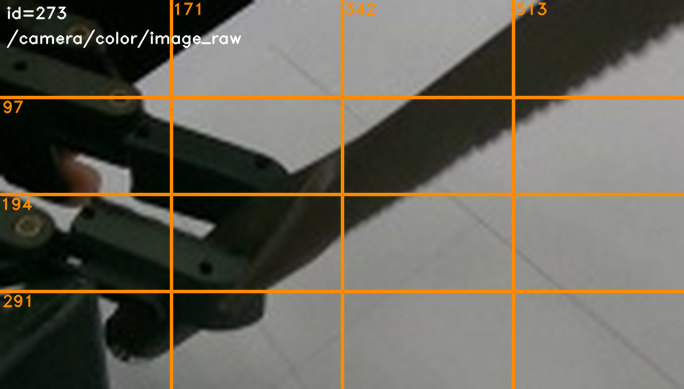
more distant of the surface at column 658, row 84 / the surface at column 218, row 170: the surface at column 658, row 84
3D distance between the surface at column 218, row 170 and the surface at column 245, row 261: 1 in
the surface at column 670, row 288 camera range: 11 in
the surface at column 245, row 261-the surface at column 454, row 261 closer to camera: the surface at column 245, row 261
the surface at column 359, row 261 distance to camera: 14 in
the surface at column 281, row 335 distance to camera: 13 in
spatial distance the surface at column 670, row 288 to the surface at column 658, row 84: 4 in
